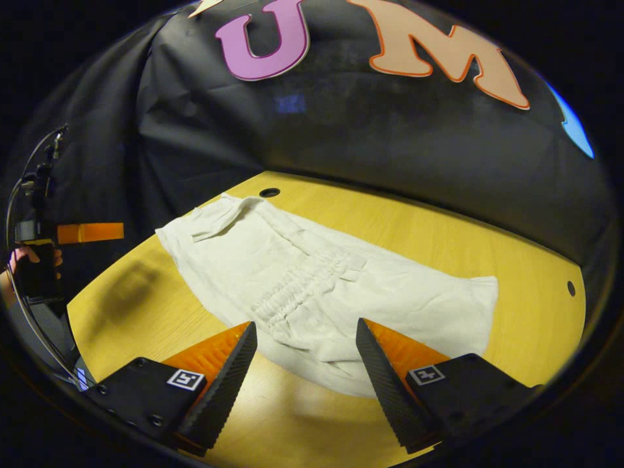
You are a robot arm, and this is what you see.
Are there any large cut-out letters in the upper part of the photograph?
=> Yes, there are.
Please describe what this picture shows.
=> A two-jawed gripper with black and orange fingers is positioned over a pale, gathered piece of fabric lying on a yellow wooden surface, with black material behind it.
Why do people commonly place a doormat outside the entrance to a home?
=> It allows people to wipe dirt and moisture from their shoes before entering.
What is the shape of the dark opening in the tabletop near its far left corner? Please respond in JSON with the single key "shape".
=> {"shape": "oval"}
What's the camera depth reading for point (455, 201) in millimeters?
=> about 417 millimetres
For the log: distance between the spot seen at (219, 218) and point (444, 371) in millimeters?
=> about 449 millimetres
What depth would a depth sensor at the camera report for the yellow wooden table seen at (441, 234) in millimeters?
=> about 382 millimetres
